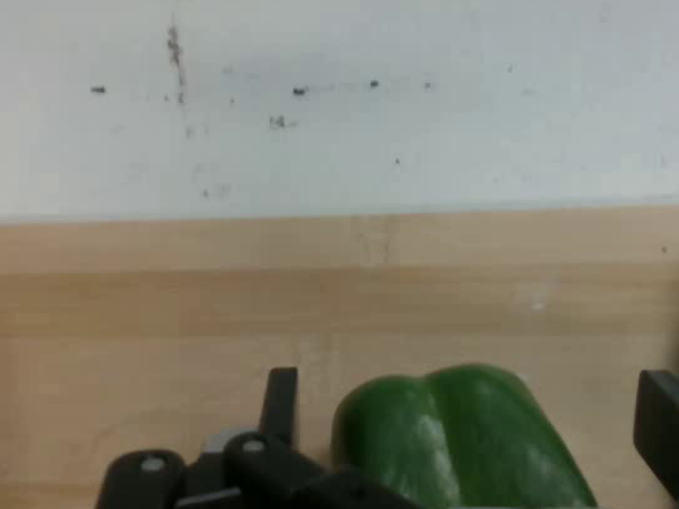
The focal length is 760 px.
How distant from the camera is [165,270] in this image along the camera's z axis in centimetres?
28.1

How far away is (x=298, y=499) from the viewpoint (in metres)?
0.113

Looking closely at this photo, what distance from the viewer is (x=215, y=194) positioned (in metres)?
0.294

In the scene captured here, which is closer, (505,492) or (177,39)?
(505,492)

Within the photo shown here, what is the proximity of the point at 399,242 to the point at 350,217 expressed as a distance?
0.021 metres

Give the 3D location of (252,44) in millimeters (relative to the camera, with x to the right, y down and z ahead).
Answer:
(-36, -87, 316)

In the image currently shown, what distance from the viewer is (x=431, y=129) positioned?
29.4cm

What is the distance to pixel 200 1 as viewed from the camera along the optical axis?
326 mm

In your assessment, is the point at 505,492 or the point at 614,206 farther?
the point at 614,206

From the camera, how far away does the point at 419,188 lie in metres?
0.286

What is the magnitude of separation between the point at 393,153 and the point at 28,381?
0.157 m

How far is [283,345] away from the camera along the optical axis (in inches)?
10.49

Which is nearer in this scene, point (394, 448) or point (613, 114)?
point (394, 448)

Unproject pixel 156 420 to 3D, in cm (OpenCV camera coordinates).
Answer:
(-6.2, 5.7, 26.0)

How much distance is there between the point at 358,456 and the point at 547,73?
0.578 feet

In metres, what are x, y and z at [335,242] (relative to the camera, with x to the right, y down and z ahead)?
(-0.001, -0.004, 0.278)

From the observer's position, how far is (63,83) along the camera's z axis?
319mm

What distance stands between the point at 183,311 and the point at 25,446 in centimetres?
6.9

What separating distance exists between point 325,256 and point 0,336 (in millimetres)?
121

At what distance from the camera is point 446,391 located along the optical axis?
206mm

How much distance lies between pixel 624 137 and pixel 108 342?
20.3 cm
